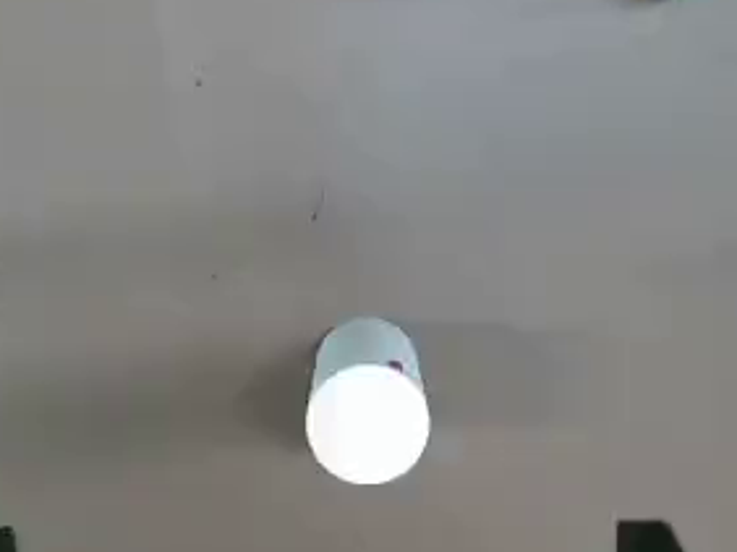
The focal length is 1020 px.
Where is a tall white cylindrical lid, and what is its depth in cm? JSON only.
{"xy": [369, 417], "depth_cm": 48.0}
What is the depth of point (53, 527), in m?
0.594
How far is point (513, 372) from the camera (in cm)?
59.1
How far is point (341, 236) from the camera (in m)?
0.584
